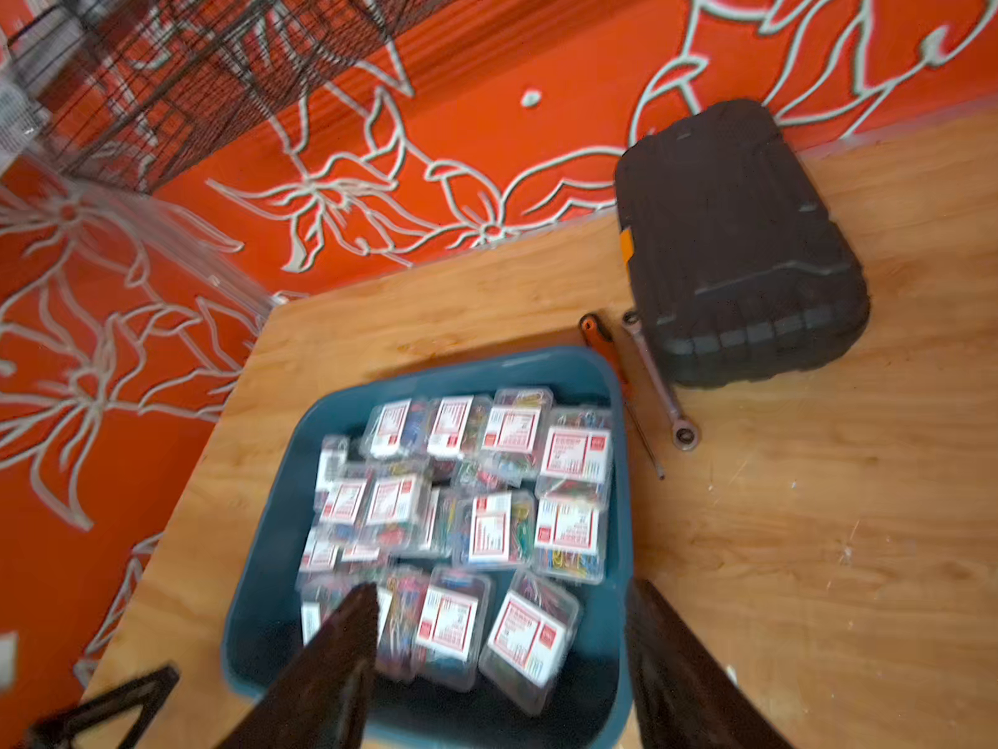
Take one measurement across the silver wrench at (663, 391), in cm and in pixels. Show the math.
Physical size: about 13.7 cm
Edge pixels: (624, 313), (692, 449)
Size in the image = sqrt((692 - 624)^2 + (449 - 313)^2) = 152 px
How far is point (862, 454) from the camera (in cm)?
27.3
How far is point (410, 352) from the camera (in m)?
0.542
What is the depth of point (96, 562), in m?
0.579
